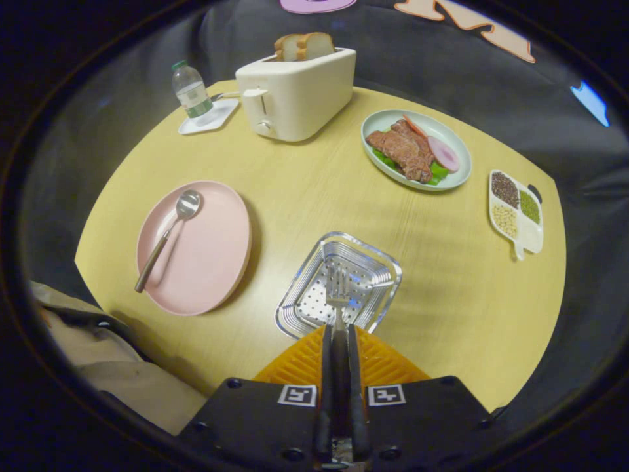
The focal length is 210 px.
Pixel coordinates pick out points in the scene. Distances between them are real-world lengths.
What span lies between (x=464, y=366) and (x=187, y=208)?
0.52 m

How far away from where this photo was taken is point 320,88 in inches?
10.16

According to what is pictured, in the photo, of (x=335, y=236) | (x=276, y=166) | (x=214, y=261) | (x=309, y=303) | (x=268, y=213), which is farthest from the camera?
(x=276, y=166)

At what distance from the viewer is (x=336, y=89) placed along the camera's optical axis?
300 millimetres

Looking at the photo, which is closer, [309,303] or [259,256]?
[309,303]

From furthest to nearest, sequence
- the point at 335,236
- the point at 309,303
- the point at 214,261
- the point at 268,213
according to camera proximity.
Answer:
the point at 268,213 > the point at 214,261 > the point at 309,303 > the point at 335,236

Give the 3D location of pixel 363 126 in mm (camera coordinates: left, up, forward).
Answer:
(-78, 220, 324)

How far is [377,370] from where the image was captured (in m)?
0.08

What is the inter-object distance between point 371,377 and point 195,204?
13.68 inches

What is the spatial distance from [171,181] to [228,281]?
0.908 feet

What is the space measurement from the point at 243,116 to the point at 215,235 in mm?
336

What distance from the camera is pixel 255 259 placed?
0.29 meters

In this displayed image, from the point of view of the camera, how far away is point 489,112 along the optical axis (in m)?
0.33

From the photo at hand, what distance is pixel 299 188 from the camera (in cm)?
32.2

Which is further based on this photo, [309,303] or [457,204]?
[457,204]

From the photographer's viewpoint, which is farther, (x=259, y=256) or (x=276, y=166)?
(x=276, y=166)

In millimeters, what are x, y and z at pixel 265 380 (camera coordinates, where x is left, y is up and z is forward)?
(25, -73, 73)

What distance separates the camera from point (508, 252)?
253mm

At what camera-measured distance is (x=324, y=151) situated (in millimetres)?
347

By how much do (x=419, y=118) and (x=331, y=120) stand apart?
7.26 inches

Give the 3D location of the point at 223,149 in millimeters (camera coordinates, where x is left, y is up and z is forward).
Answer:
(185, 195, 368)

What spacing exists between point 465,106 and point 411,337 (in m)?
0.65

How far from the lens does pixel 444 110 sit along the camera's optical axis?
425mm
